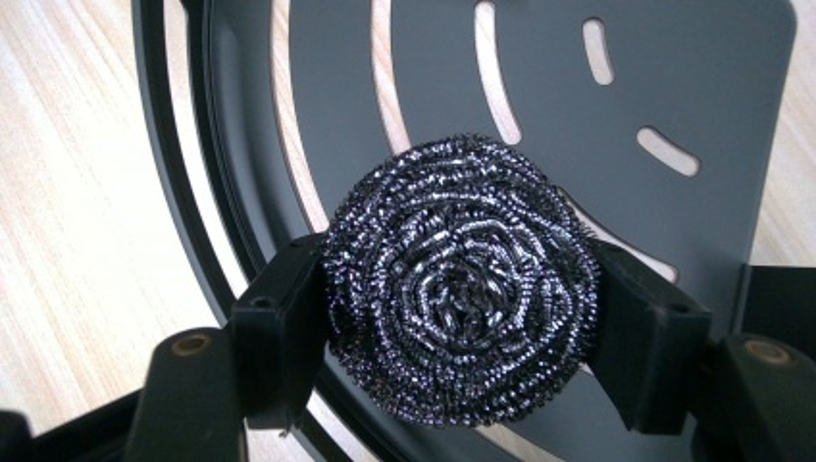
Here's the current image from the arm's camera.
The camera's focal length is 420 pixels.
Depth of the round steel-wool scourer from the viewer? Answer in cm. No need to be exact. approximately 7 cm
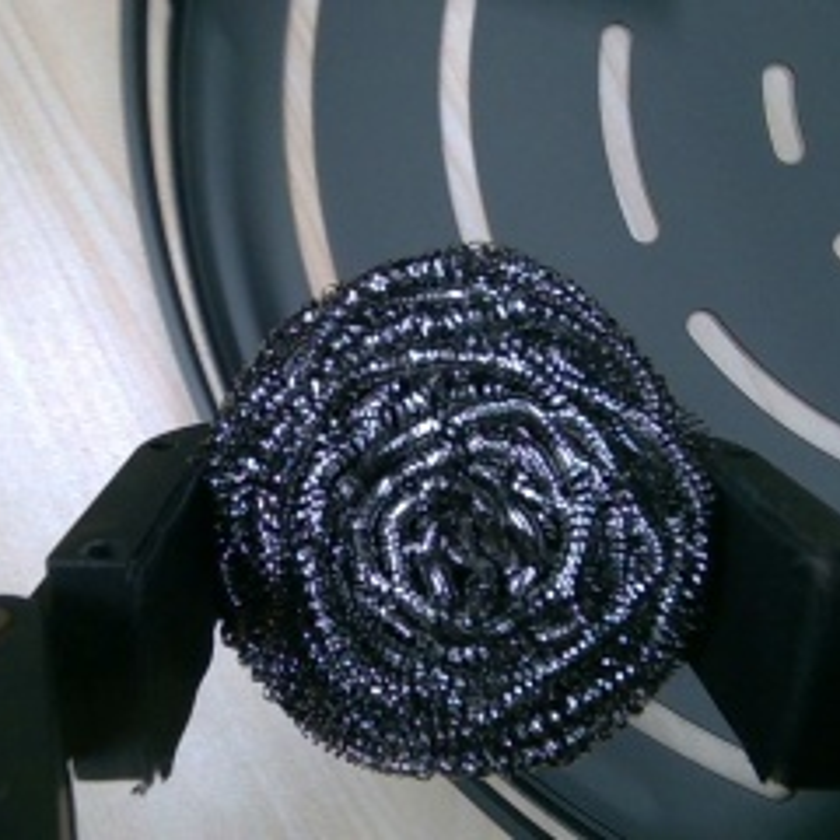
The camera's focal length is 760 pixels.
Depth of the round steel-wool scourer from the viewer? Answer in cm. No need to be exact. approximately 7 cm
